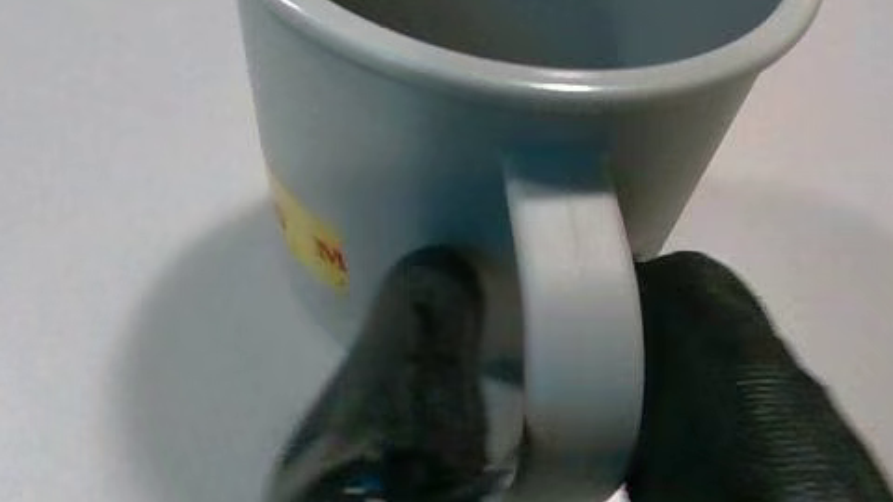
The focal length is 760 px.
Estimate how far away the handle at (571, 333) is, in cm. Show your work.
True size ≈ 1.1 cm
Edge pixels: (525, 333), (640, 333)
Apparent size = 640 − 525 = 115 px
Depth = focal length × true size ÷ apparent size = 760 × 1.1 ÷ 115 = 7.3 cm
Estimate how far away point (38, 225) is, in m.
0.169
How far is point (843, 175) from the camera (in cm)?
21.5
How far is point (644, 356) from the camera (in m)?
0.076
